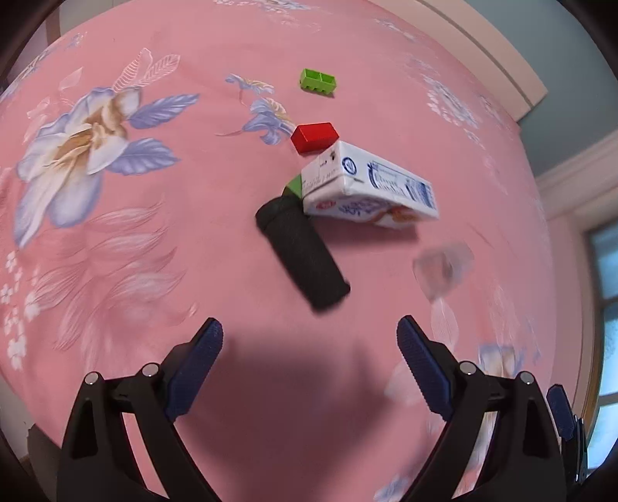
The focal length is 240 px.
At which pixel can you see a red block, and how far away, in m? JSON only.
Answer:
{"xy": [315, 137], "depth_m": 0.195}

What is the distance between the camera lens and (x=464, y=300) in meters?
0.227

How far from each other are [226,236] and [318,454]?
7.02 inches

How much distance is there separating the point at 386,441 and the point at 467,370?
0.145m

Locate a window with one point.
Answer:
[603,309]

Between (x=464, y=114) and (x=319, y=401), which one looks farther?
(x=464, y=114)

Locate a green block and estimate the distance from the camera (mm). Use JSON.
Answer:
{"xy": [318, 82], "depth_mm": 232}

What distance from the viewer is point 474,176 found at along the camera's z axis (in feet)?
1.104

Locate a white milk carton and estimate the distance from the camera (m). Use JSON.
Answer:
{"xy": [369, 185], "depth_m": 0.142}

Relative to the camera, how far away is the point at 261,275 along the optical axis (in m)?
0.162

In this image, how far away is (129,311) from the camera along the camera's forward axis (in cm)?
11.8

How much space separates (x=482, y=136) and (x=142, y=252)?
0.758m

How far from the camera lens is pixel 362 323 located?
17.8 centimetres

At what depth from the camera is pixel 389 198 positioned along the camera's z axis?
152 mm

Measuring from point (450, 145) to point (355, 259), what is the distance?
12.70 inches

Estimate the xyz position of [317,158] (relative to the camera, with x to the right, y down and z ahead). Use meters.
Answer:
(0.004, -0.067, 0.153)

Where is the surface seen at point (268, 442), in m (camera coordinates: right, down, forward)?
(-0.030, 0.129, 0.125)

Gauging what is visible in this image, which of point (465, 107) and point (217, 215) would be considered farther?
point (465, 107)

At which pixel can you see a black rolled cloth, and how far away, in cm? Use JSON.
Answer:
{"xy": [303, 253], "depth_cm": 15.6}

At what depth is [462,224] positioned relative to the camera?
26.8 cm

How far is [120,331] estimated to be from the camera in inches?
4.38

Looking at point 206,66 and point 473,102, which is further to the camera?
point 473,102

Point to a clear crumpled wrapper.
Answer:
(442, 267)
